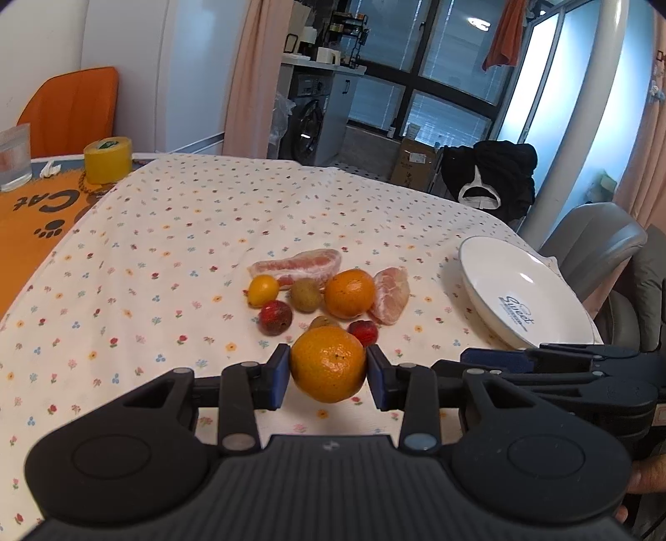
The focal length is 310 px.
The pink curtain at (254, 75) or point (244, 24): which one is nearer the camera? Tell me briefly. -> Looks like point (244, 24).
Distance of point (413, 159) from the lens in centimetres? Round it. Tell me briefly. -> The camera is 234cm from point (413, 159).
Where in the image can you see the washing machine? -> (310, 125)
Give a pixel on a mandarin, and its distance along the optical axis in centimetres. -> (328, 364), 13cm
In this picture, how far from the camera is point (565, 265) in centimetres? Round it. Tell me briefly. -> It's 101cm away.
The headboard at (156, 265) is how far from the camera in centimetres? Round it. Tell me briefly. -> This image doesn't seem to have a headboard in it.
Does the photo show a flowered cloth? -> yep
